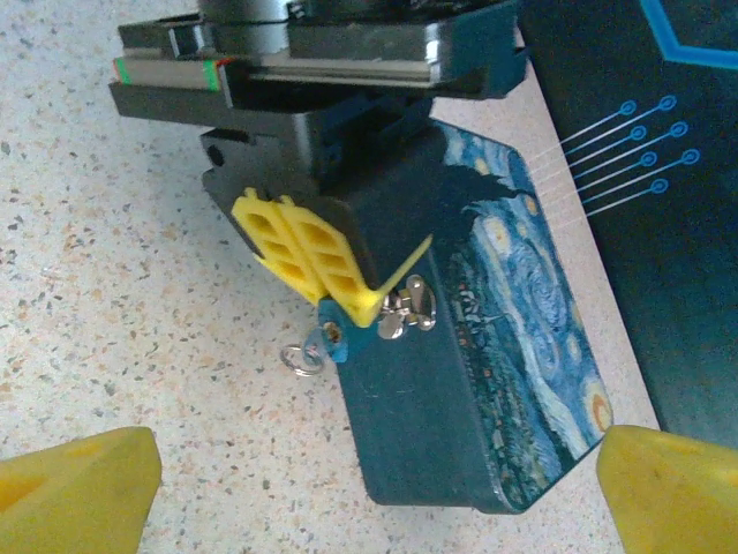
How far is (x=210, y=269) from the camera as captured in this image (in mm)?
195

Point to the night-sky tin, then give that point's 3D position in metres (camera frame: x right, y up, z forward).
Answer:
(507,347), at (0.060, -0.029, 0.197)

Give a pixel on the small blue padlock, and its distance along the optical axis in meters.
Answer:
(336, 332), 0.162 meters

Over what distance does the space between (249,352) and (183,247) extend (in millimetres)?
52

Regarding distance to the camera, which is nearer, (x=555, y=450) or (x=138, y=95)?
(x=138, y=95)

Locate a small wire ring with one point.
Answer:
(298, 361)

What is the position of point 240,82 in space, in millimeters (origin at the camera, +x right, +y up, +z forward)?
(-30, 46, 103)

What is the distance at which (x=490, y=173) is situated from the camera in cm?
24.1

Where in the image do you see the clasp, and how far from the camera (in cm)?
[404,313], 18.7 cm

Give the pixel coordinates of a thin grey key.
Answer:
(313,344)

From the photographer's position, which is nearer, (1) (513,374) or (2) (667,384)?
(1) (513,374)

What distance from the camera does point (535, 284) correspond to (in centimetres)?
23.5

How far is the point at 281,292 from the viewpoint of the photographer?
217 mm

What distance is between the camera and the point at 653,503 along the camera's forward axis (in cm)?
7.7

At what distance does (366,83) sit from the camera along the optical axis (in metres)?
0.088

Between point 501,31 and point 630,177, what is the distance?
57.1 centimetres

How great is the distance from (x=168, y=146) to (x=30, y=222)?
0.220 ft

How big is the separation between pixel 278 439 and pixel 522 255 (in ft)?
0.493

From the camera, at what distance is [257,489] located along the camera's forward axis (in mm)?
178

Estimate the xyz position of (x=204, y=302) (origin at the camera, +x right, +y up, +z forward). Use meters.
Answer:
(-0.069, -0.009, 0.188)

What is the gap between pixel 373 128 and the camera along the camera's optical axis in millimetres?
120
